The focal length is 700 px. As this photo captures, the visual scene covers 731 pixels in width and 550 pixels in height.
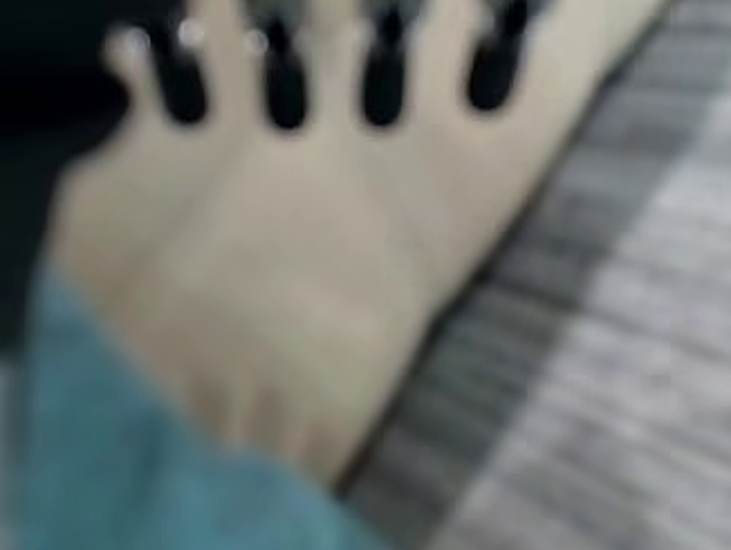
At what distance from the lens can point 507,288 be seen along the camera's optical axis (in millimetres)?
459

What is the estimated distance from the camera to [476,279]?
476 mm

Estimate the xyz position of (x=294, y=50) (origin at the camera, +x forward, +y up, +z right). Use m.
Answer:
(0.126, 0.041, -0.013)

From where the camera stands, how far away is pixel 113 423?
6.95 inches

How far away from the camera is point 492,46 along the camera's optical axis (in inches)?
4.73

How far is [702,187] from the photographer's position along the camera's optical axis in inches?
17.57

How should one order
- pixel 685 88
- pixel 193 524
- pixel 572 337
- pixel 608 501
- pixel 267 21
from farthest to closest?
1. pixel 685 88
2. pixel 572 337
3. pixel 608 501
4. pixel 193 524
5. pixel 267 21

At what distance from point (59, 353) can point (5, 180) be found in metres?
0.130

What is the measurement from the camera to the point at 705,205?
0.436 meters

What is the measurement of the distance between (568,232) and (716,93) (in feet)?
0.496

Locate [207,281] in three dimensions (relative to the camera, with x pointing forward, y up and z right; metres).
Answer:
(0.261, -0.002, -0.059)

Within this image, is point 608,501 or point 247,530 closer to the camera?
point 247,530

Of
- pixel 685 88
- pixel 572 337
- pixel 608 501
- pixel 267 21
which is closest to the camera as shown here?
pixel 267 21

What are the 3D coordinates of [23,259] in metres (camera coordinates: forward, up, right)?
(0.070, 0.002, -0.034)

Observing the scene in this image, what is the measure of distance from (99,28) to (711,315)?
1.288ft

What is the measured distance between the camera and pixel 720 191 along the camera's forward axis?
438mm

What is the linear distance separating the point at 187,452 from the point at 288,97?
0.101m

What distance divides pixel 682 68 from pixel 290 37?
484 millimetres

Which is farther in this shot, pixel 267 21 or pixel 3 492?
pixel 267 21

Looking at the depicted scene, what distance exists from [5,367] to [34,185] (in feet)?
0.099

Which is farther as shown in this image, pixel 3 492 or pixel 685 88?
pixel 685 88

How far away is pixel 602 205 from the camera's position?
0.469m

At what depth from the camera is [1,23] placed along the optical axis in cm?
5.2
